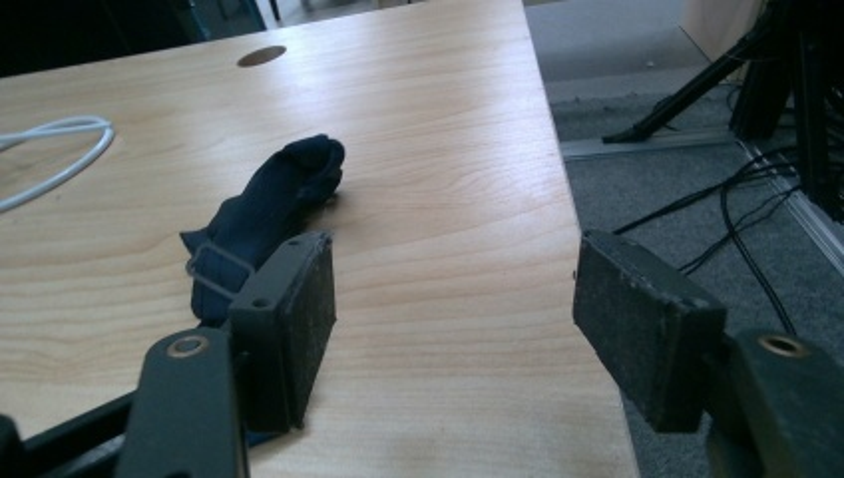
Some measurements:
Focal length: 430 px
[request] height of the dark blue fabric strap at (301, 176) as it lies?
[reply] 3.5 cm
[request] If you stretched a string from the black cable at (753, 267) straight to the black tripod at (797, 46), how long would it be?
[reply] 54.0 cm
